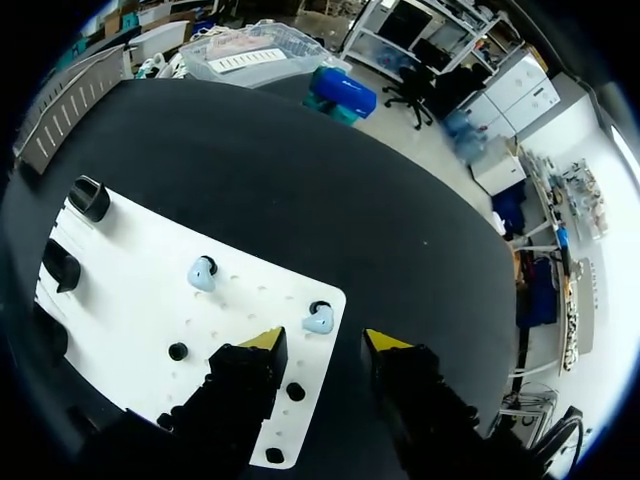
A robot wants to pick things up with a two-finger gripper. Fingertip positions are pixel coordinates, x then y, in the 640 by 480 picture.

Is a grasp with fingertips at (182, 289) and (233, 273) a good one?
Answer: Yes

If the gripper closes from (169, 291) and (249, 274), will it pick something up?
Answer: Yes

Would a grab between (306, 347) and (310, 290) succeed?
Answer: Yes

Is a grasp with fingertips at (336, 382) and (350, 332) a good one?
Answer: No

